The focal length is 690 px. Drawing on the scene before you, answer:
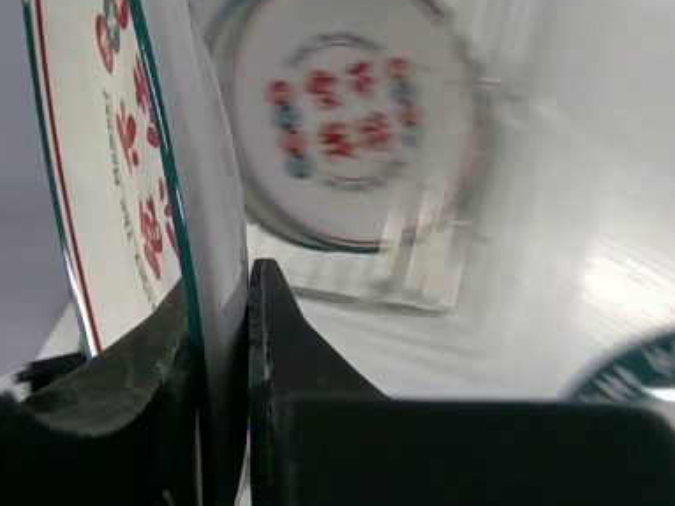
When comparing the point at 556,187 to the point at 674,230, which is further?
the point at 556,187

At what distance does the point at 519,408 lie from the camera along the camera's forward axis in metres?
0.036

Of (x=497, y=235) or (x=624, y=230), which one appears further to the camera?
(x=497, y=235)

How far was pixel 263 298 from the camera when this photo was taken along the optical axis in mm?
116

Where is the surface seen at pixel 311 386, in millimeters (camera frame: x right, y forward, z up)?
(-3, 82, -15)

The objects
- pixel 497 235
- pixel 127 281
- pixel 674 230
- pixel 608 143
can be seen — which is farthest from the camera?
pixel 497 235

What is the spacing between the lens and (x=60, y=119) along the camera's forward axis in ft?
0.773

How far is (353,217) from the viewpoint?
1.501 feet

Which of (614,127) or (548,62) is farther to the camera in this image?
(548,62)

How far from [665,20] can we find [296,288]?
0.338 m

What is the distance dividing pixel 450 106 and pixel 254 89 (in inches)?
5.77

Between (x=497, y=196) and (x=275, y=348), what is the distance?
1.386 feet

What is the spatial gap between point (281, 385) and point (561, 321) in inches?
15.18

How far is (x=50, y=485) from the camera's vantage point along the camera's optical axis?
0.041m

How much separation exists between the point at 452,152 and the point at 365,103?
75mm

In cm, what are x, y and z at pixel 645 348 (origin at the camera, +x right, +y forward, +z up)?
(16.0, 38.6, -4.9)

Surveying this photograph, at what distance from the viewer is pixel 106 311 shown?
24.2cm

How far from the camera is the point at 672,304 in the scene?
0.402 m

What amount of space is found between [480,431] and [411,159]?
452mm

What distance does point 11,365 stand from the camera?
846 millimetres

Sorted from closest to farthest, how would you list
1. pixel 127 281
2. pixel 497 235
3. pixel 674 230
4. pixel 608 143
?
pixel 127 281
pixel 674 230
pixel 608 143
pixel 497 235

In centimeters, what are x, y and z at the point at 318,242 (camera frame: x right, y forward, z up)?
(-1.3, 45.4, 0.7)

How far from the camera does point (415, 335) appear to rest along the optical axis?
1.669ft
